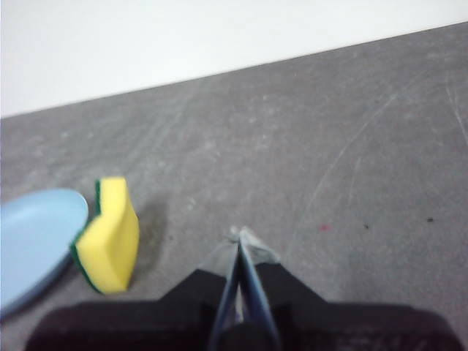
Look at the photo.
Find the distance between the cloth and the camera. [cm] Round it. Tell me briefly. 29cm or so.
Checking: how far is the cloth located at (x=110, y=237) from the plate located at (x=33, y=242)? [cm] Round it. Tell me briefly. That's roughly 17cm.
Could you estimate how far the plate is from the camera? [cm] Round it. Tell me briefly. I'd say 39cm.
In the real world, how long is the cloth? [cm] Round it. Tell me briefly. 11cm or so.
